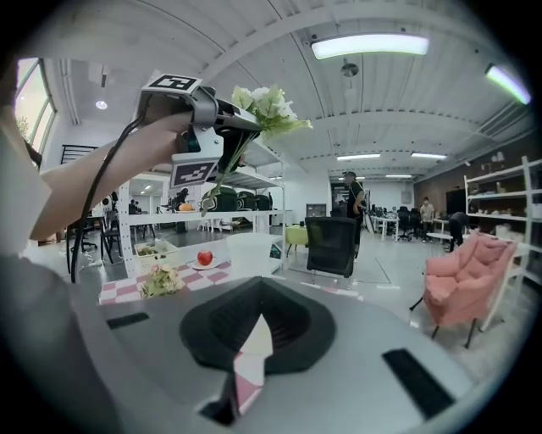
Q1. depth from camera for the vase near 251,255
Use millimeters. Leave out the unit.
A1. 182

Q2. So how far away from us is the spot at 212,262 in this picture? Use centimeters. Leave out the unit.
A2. 64.1

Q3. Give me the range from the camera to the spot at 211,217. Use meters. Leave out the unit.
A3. 0.911

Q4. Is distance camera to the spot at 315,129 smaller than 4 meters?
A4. Yes.

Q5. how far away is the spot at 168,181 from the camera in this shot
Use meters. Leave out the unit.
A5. 4.986

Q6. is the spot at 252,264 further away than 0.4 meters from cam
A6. No.

